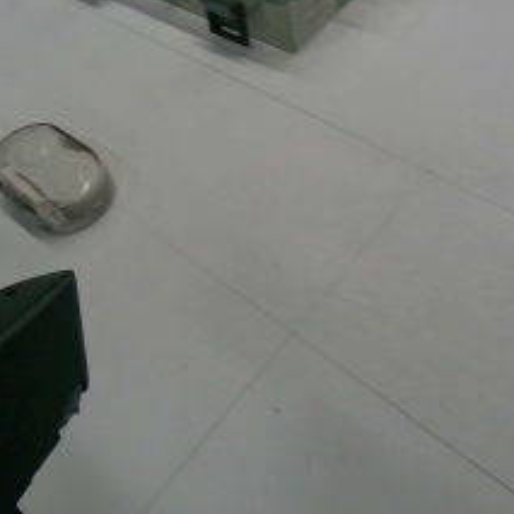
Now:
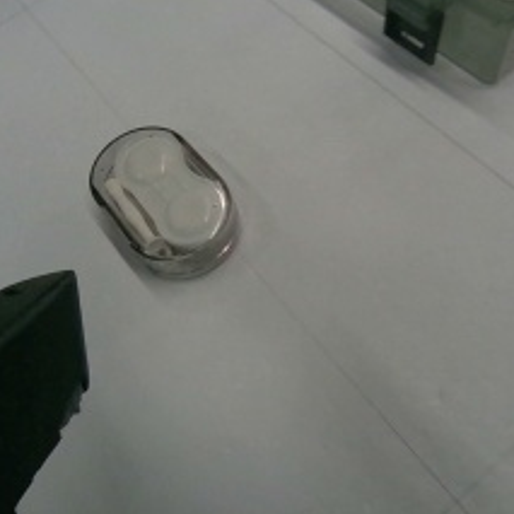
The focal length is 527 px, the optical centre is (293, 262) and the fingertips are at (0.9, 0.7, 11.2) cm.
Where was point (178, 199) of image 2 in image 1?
[58, 170]
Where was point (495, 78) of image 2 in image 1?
[295, 46]
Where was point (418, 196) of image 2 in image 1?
[250, 139]
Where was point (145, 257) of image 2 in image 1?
[38, 218]
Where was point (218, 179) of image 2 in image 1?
[88, 150]
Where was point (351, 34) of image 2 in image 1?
[186, 38]
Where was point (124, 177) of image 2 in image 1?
[14, 164]
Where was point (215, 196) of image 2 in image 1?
[87, 161]
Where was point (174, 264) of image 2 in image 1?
[63, 220]
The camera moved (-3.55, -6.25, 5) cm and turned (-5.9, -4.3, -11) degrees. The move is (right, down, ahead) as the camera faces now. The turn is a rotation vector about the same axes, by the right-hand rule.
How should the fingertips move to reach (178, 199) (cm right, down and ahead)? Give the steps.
Same point in image 1: (58, 170)
Lens distortion: small
Corrected for the turn = (58, 170) rotated by (5.9, 4.3, 11) degrees = (125, 77)
Parallax in y = 77 − 199 = -122 px
Pixels from centre = 77 − 262 = -185 px
Depth = (focal length × move down − pixels from centre × move ahead) / parallax = (527 × (-6.25) − (-185) × 5) / (-122) = (-3293.75 − (-925)) / (-122) = -2368.75 / (-122) = 19.4 cm
Right of the camera = (x − centre x) × depth / focal length = (178 − 293) × 19.4 / 527 = -4.2 cm
Down from the camera = (y − centre y) × depth / focal length = (199 − 262) × 19.4 / 527 = -2.3 cm
Offset = (right, down, depth) − fingertips = (-4.2, -2.3, 19.4) − (0.9, 0.7, 11.2) = (-5.1, -3.0, 8.2) cm
Between the fingers? no
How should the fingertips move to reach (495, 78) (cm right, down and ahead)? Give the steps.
Same point in image 1: (295, 46)
Lens distortion: small
Corrected for the turn = (295, 46) rotated by (5.9, 4.3, 11) degrees = (384, -13)
Parallax in x = 384 − 495 = -111 px
Pixels from centre = 384 − 293 = 91 px
Depth = (focal length × move right − pixels from centre × move ahead) / parallax = (527 × (-3.55) − 91 × 5) / (-111) = (-1870.85 − 455) / (-111) = -2325.85 / (-111) = 21.0 cm
Right of the camera = (x − centre x) × depth / focal length = (495 − 293) × 21.0 / 527 = 8.0 cm
Down from the camera = (y − centre y) × depth / focal length = (78 − 262) × 21.0 / 527 = -7.3 cm
Offset = (right, down, depth) − fingertips = (8.0, -7.3, 21.0) − (0.9, 0.7, 11.2) = (7.1, -8.0, 9.8) cm
Between the fingers? no
